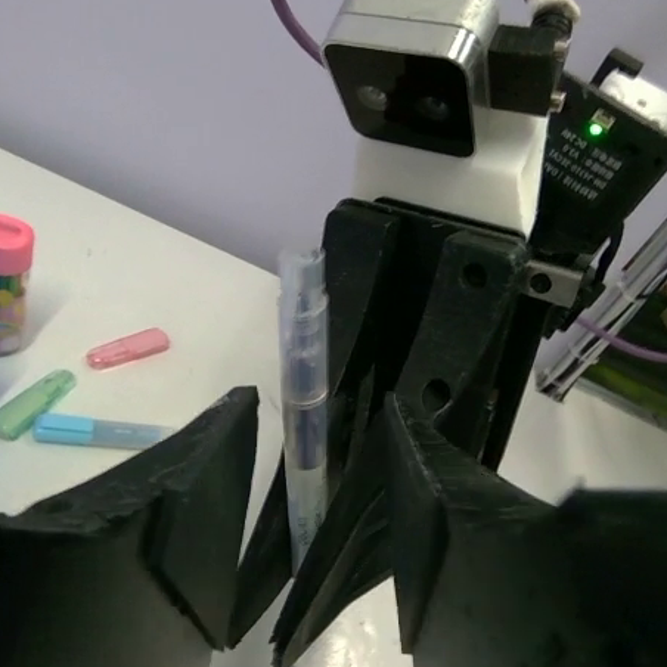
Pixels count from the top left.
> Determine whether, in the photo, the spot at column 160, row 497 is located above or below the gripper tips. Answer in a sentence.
In the photo, the spot at column 160, row 497 is below the gripper tips.
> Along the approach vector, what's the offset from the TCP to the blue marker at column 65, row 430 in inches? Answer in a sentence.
Only counting the approach direction, the blue marker at column 65, row 430 is forward of the fingertip plane by 6.2 in.
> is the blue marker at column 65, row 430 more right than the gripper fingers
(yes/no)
no
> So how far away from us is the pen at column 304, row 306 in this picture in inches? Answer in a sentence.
The estimated depth of the pen at column 304, row 306 from the camera is 4.3 in.
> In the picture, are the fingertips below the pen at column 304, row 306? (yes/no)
Yes.
